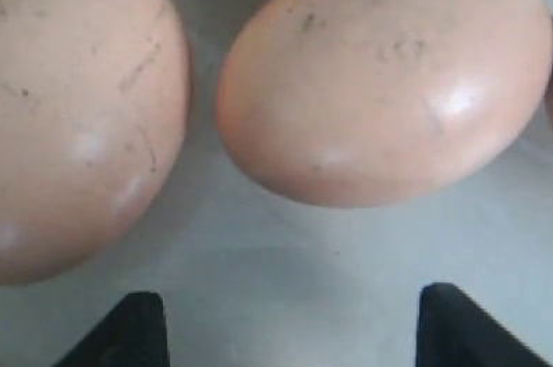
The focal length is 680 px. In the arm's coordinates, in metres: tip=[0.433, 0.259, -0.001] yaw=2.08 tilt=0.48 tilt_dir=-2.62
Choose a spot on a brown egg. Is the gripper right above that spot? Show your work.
Brown egg: at (387, 74)
Where the gripper would land: (290, 339)
Gap right in the picture ≈ 0.013 m
Gap up in the picture ≈ 0.041 m
Picture right, in the arm's axes = (cos(yaw), sin(yaw)) = (cos(2.08), sin(2.08)) = (-0.487, 0.873)
Picture up, in the arm's axes = (-sin(yaw), cos(yaw)) = (-0.873, -0.487)
Move = gap right · picture right + gap up · picture up = 0.013 · (-0.487, 0.873) + 0.041 · (-0.873, -0.487) = (-0.042, -0.009) m
Target = tip + move = (0.433, 0.259) + (-0.042, -0.009) = (0.391, 0.250) m
Length of the move = √((-0.042)² + (-0.009)²) = 0.043 m
Lined up (within 0.02 m)? 0.043 ≥ 0.02, so no
